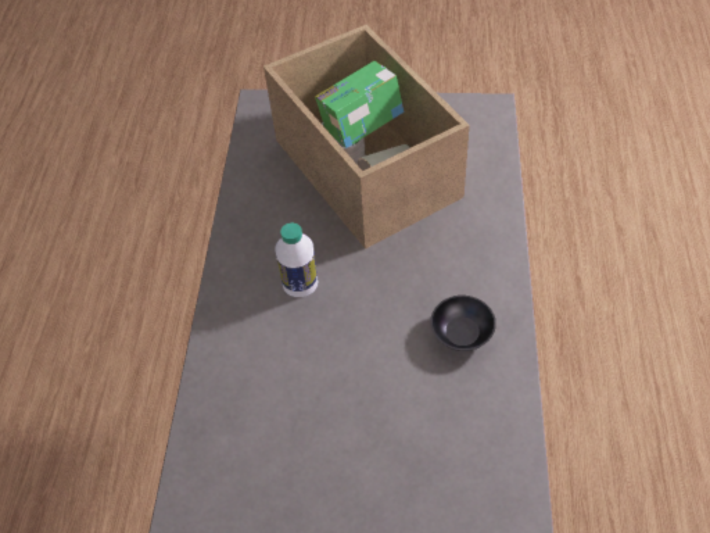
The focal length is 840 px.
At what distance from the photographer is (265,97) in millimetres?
1605

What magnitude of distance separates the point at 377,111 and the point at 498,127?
0.885ft

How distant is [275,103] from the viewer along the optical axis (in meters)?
1.437

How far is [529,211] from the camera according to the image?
260.3cm

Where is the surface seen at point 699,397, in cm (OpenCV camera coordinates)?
(92.1, 35.2, 218.7)

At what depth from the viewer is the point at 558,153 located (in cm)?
274.7

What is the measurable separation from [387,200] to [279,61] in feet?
1.006

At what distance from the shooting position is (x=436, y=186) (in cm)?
136.4

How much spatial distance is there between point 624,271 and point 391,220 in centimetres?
131.9

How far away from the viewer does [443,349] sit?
4.119 feet

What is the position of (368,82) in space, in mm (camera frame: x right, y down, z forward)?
(22, -298, 1364)

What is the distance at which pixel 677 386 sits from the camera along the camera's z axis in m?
2.211

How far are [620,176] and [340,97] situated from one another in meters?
1.589

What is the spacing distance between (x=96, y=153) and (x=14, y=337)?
2.327 feet

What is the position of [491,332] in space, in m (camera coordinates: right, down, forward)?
(0.202, 0.098, 1.237)

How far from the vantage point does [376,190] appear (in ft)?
4.211

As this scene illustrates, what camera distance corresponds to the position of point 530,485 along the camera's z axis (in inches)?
44.16

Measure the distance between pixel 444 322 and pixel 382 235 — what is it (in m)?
0.192
